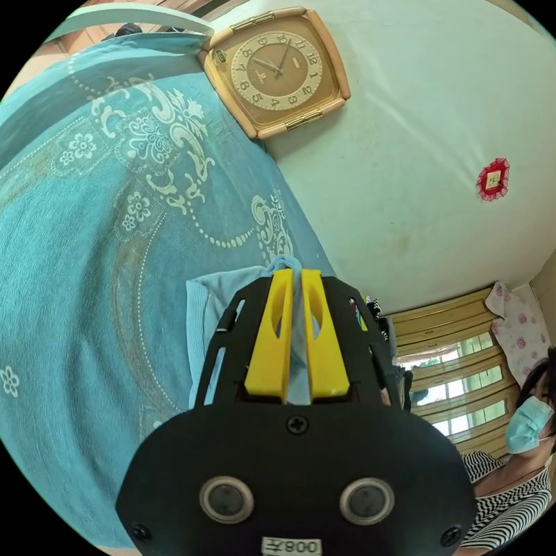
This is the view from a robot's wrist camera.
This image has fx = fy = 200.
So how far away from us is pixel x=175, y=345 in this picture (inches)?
9

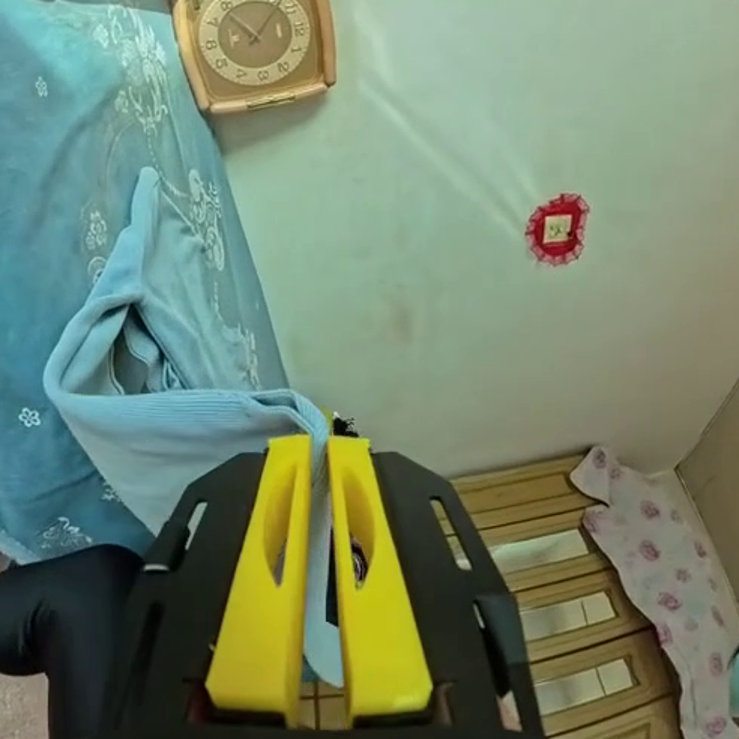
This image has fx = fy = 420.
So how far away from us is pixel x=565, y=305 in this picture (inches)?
75

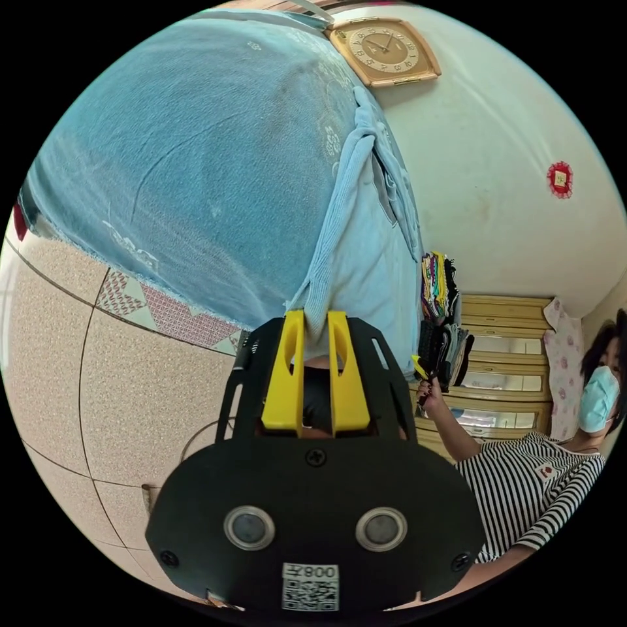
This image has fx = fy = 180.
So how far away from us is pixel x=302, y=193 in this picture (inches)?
6

